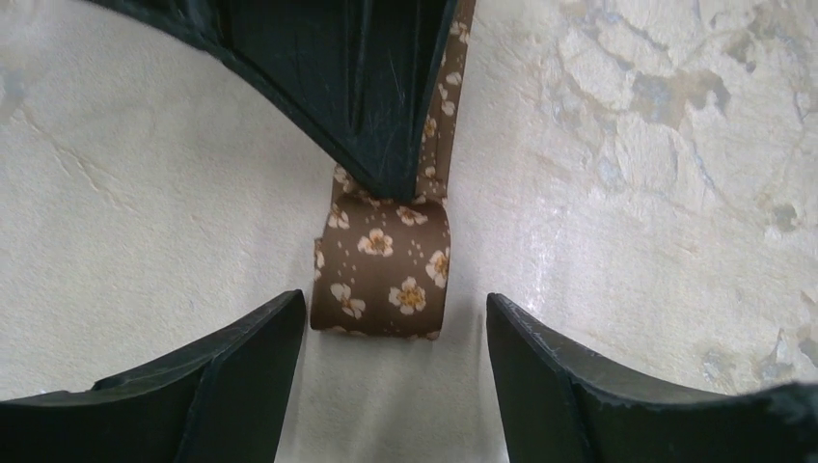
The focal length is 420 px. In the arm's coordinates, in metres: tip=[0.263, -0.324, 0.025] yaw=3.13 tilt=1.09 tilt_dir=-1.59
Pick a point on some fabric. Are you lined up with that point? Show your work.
Fabric: at (384, 243)
Where the gripper would land, going straight down: (393, 301)
Gap right in the image ≈ -0.002 m
Gap up in the image ≈ 0.015 m
Image right, in the arm's axes = (cos(yaw), sin(yaw)) = (cos(3.13), sin(3.13)) = (-1.000, 0.012)
Image up, in the arm's axes = (-sin(yaw), cos(yaw)) = (-0.012, -1.000)
Move = gap right × image right + gap up × image up = -0.002 × (-1.000, 0.012) + 0.015 × (-0.012, -1.000) = (0.002, -0.015) m
Goal = tip + move = (0.263, -0.324) + (0.002, -0.015) = (0.265, -0.339) m
Length of the move = √(0.002² + (-0.015)²) = 0.015 m
Lined up (within 0.02 m)? 0.015 < 0.02, so yes
